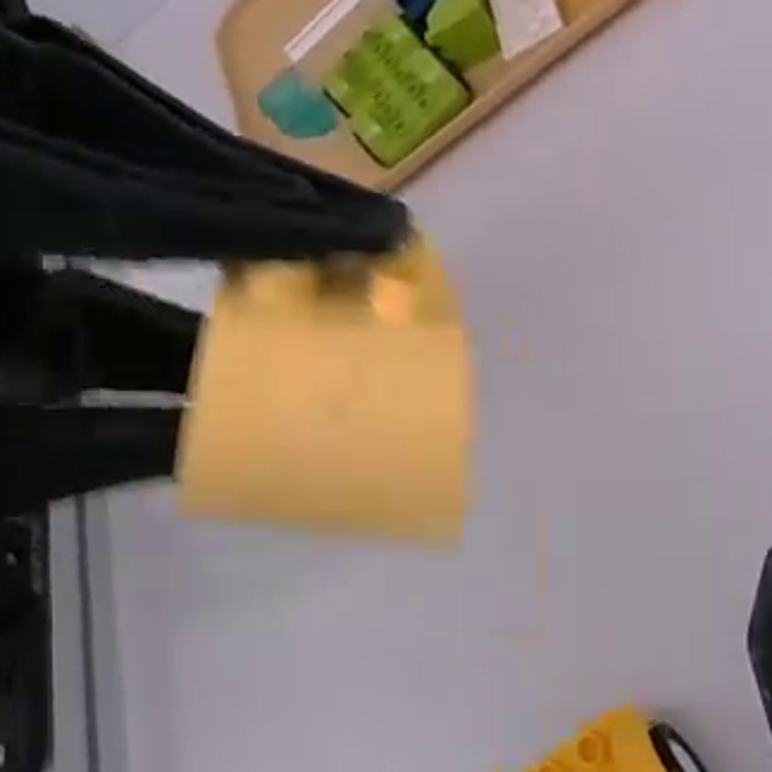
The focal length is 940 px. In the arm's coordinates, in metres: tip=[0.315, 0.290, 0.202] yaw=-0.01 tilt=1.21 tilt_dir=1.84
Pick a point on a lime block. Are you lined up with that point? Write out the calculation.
Lime block: at (394, 89)
Where the gripper would land, going straight down: right of the image
Offset right in the image ≈ -0.125 m
Offset up in the image ≈ 0.344 m
Image right, in the arm's axes = (cos(yaw), sin(yaw)) = (cos(-0.01), sin(-0.01)) = (1.000, -0.010)
Image up, in the arm's axes = (-sin(yaw), cos(yaw)) = (0.010, 1.000)
Move = offset right × image right + offset up × image up = -0.125 × (1.000, -0.010) + 0.344 × (0.010, 1.000) = (-0.122, 0.345) m
Goal = tip + move = (0.315, 0.290) + (-0.122, 0.345) = (0.193, 0.635) m
Length of the move = √((-0.122)² + 0.345²) = 0.366 m
Lined up (within 0.02 m)? 0.366 ≥ 0.02, so no
